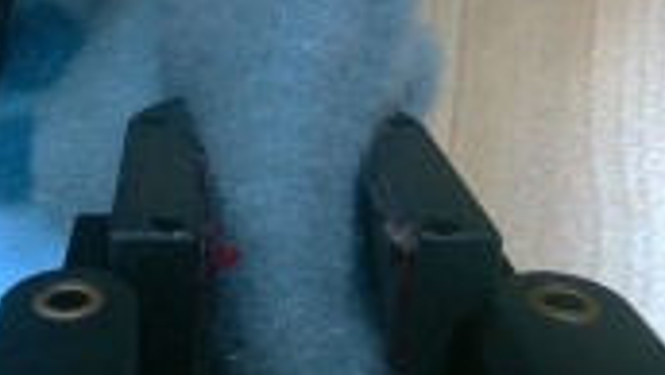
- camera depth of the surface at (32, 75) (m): 0.101
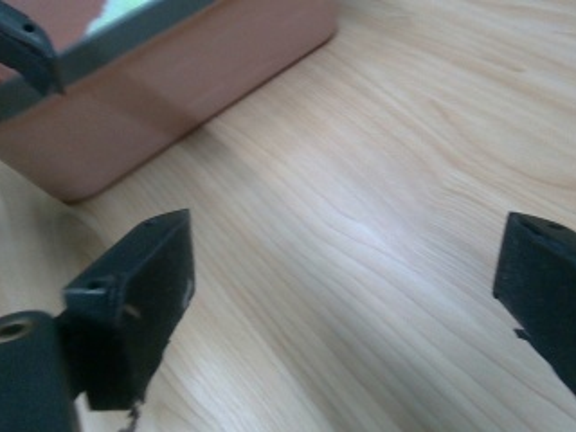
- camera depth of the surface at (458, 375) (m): 0.158
